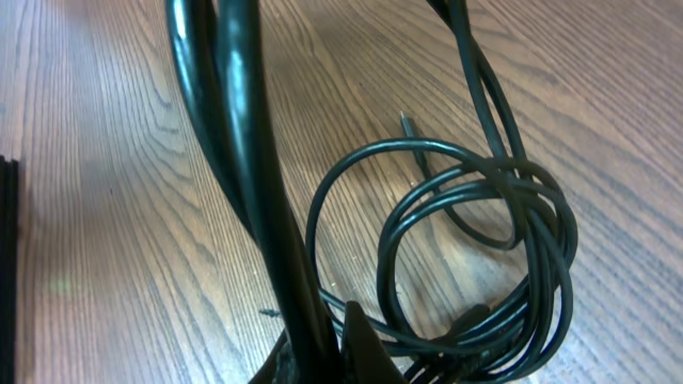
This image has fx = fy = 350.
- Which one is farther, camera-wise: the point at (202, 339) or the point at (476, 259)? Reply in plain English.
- Of the point at (202, 339) and the point at (476, 259), the camera is farther from the point at (202, 339).
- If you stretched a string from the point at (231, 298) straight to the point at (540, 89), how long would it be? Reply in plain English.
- From the point at (231, 298) to the point at (540, 89) it is 0.266 m.
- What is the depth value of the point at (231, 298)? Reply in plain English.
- In camera coordinates, the point at (231, 298) has a depth of 0.254 m.
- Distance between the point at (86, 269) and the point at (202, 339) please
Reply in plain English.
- The distance separating the point at (86, 269) and the point at (202, 339) is roughly 0.144 m.
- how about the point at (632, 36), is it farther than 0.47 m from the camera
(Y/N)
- N.
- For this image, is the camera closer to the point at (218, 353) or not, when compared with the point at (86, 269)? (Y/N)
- Y.
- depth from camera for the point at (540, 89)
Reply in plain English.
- The distance from the camera to the point at (540, 89) is 0.239 m.
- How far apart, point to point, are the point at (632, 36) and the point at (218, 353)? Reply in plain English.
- A straight line from the point at (632, 36) to the point at (218, 353) would be 0.358 m long.
